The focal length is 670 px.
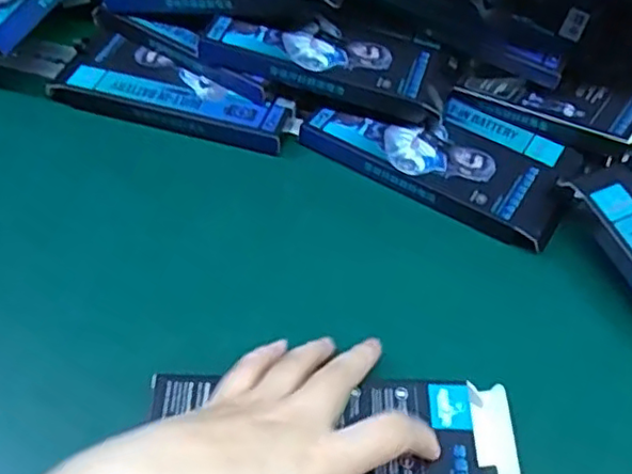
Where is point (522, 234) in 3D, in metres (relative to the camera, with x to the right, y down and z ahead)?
(0.132, -0.002, 0.430)

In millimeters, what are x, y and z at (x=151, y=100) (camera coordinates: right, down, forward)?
(-120, -99, 488)

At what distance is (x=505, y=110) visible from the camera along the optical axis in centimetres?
49.3

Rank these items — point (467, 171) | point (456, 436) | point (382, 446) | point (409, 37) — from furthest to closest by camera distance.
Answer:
point (409, 37) → point (467, 171) → point (456, 436) → point (382, 446)

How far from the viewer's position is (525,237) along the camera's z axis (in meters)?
0.431

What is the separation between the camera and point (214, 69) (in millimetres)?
494

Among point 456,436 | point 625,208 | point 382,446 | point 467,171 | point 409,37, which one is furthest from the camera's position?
point 409,37

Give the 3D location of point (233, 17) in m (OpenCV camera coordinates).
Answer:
(-0.060, -0.160, 0.492)

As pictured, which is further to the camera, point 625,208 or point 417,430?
point 625,208

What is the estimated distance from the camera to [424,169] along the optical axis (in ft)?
1.500

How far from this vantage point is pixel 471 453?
1.102 ft

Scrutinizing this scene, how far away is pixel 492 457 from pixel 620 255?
0.152m

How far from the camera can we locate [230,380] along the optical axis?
0.328m

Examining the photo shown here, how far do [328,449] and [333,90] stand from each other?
269 mm

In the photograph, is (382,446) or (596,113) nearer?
(382,446)

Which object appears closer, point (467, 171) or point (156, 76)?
point (467, 171)

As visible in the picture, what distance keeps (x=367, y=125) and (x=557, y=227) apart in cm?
14.8

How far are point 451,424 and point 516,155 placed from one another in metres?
0.210

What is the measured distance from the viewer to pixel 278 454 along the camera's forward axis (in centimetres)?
27.1

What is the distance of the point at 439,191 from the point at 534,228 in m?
0.065

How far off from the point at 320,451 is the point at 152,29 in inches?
14.39

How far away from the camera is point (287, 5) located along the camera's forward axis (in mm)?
472

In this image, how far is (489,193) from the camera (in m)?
0.442
